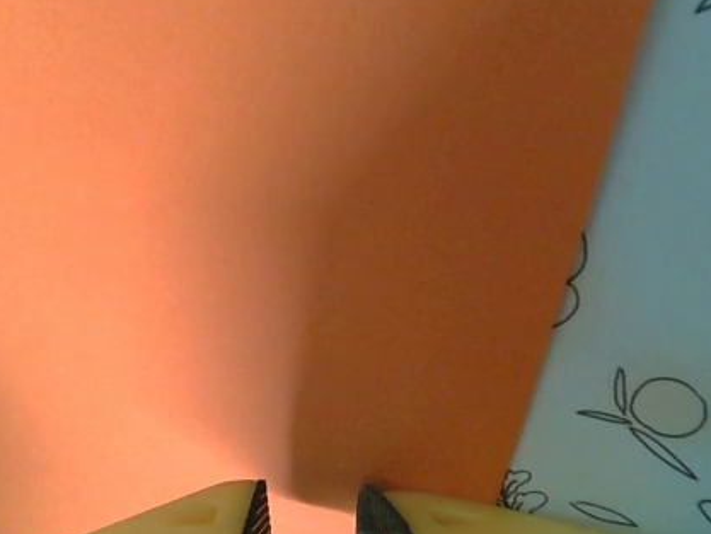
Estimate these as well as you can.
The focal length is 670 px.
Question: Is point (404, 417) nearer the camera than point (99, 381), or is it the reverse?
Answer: point (404, 417)

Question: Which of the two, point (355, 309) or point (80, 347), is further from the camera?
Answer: point (80, 347)

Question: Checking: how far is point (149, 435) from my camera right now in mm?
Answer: 108 mm

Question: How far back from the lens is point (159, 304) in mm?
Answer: 96 mm

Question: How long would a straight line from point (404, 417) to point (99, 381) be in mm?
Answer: 55 mm

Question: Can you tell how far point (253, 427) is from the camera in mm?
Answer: 96 mm

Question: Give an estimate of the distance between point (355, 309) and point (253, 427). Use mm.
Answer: 28 mm

